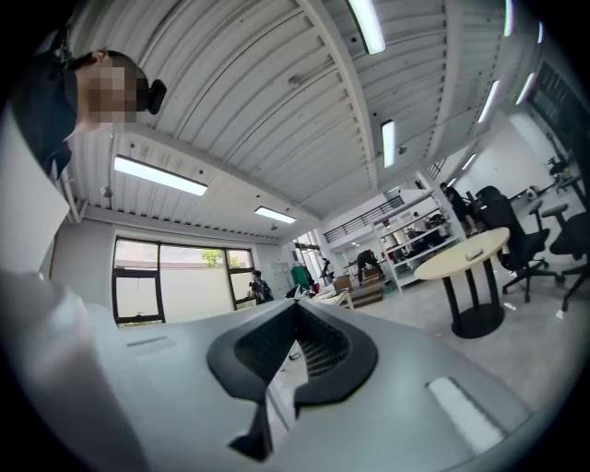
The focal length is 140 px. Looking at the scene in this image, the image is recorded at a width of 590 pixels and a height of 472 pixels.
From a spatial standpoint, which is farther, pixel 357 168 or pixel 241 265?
pixel 241 265

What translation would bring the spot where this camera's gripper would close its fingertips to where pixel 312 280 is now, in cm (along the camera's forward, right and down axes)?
(531.6, 57.9, 194.1)

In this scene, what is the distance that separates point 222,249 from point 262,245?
1.324m

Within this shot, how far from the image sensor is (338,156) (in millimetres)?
2327

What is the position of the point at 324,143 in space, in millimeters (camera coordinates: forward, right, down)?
(1982, 400, -1400)

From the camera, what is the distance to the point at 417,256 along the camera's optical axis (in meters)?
2.639

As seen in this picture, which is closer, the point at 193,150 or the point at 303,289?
the point at 193,150

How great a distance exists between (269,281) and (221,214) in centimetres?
217.4

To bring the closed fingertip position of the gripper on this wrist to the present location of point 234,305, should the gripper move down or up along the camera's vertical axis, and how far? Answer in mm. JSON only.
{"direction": "down", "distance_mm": 1835}

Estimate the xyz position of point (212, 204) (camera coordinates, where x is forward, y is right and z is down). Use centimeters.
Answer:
(240.3, -165.8, -52.3)

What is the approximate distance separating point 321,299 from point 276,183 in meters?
2.132

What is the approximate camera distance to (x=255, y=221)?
361.8 cm

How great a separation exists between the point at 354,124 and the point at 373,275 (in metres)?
4.328

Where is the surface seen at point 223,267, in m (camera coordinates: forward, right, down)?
(3.388, -2.006, 0.973)

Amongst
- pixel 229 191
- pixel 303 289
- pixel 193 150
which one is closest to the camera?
pixel 193 150

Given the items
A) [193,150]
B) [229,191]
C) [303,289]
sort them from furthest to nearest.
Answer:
[229,191], [303,289], [193,150]

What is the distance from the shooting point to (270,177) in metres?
2.342

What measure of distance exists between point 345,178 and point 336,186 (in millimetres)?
312

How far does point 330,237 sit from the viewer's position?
5976mm

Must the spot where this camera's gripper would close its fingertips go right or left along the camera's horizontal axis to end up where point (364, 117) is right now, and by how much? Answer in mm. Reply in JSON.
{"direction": "right", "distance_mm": 892}

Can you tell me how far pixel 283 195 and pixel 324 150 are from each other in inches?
48.17

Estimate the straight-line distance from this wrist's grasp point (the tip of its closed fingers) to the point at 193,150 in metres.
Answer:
2.033

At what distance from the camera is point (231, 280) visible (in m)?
3.410

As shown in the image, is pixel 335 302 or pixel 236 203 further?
pixel 236 203

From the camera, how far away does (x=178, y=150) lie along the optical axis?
1129 mm

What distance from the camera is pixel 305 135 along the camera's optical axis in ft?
5.753

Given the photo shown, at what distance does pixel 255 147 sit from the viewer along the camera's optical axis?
5.579 ft
